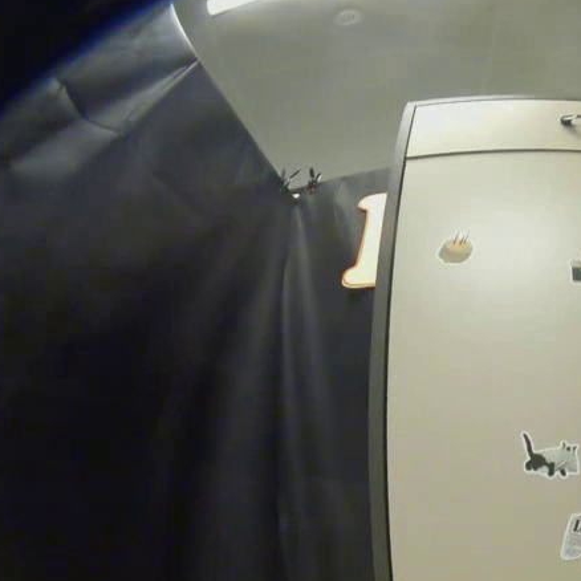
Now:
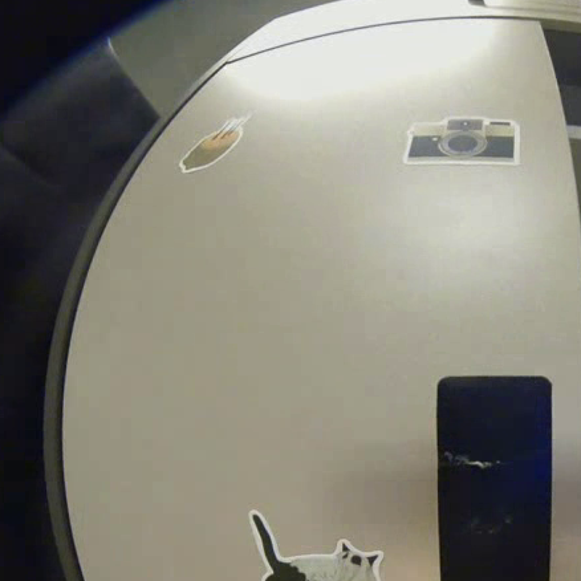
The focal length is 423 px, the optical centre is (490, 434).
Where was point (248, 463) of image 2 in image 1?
[522, 411]
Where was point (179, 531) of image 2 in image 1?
[479, 444]
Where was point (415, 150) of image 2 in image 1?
[574, 276]
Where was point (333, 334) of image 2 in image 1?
[557, 361]
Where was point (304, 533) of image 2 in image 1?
[547, 439]
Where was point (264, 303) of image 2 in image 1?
[523, 345]
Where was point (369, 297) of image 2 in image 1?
[570, 347]
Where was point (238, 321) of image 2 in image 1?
[511, 352]
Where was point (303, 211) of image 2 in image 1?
[531, 304]
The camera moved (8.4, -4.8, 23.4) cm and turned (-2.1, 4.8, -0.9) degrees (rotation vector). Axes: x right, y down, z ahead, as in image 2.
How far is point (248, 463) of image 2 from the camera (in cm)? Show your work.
Match in image 1: (522, 411)
Lens distortion: too large to triangulate
Depth ~ 13.4 cm
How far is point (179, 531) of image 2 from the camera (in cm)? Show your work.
Match in image 1: (479, 444)
Lens distortion: too large to triangulate
Depth ~ 13.3 cm
